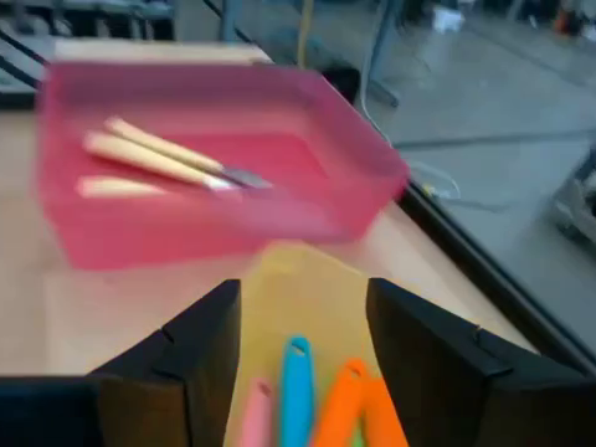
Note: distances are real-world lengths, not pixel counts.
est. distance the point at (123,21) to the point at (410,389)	208.1 cm
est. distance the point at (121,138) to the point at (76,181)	5.5 cm
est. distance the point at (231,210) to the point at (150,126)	18.0 cm
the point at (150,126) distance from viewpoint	38.1 cm
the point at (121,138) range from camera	32.5 cm
